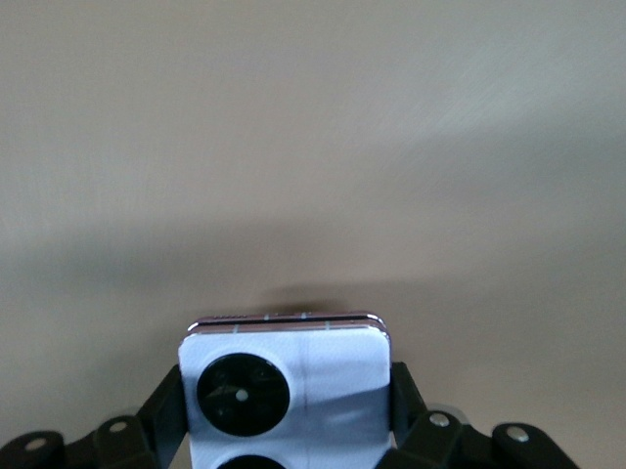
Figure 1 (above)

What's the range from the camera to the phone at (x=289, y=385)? 13 cm
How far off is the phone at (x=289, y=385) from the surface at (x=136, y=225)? 10 cm
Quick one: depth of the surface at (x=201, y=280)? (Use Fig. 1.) 18 cm
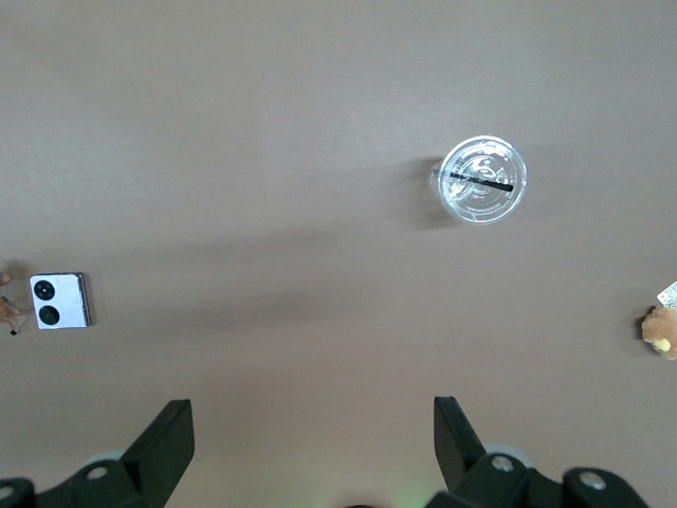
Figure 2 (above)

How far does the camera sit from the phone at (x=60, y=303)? 62 cm
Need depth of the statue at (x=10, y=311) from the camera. 62 cm
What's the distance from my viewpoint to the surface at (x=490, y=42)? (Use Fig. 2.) 55 cm
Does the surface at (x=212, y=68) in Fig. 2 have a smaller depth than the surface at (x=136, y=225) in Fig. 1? Nope
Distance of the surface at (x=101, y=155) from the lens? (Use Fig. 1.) 17 cm
